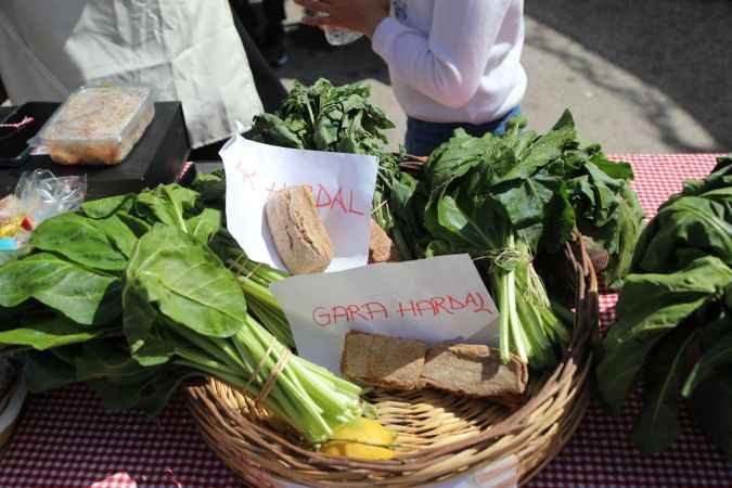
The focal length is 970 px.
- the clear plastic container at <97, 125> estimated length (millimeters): 185
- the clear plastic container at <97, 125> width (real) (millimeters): 121
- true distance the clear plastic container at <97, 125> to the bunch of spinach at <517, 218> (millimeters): 640
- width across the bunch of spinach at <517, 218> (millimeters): 303
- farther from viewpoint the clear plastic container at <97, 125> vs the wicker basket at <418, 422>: clear plastic container
